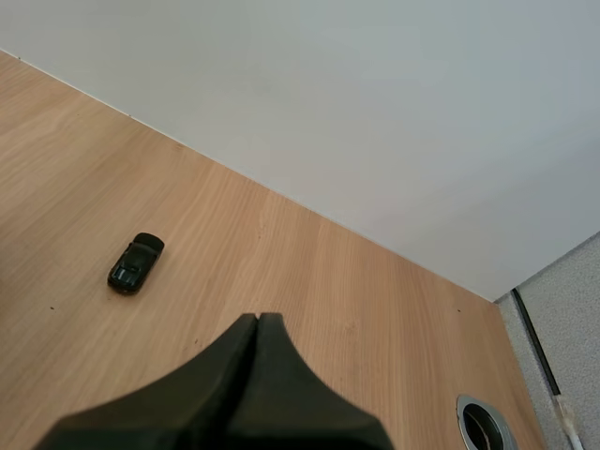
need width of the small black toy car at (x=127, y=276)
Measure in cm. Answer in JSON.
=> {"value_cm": 2.7}
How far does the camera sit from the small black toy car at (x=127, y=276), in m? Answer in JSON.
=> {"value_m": 0.303}
